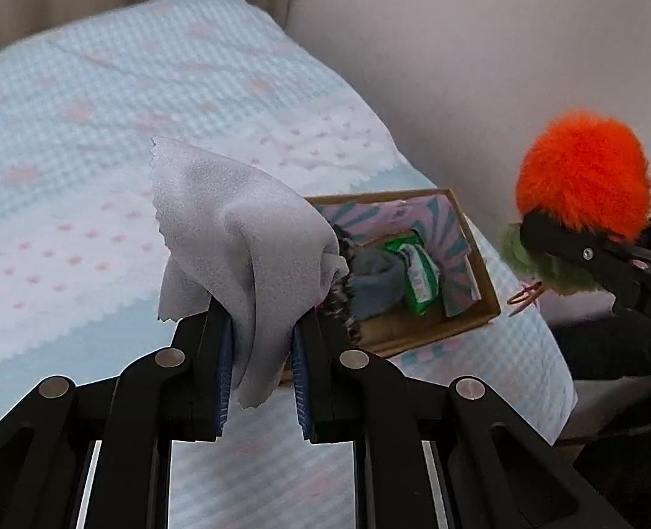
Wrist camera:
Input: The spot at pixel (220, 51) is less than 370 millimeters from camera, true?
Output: No.
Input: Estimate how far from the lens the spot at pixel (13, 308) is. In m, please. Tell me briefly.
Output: Looking through the camera, the spot at pixel (13, 308) is about 0.330 meters away.
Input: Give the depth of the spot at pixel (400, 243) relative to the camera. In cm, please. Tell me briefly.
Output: In camera coordinates, the spot at pixel (400, 243) has a depth of 46.6 centimeters.
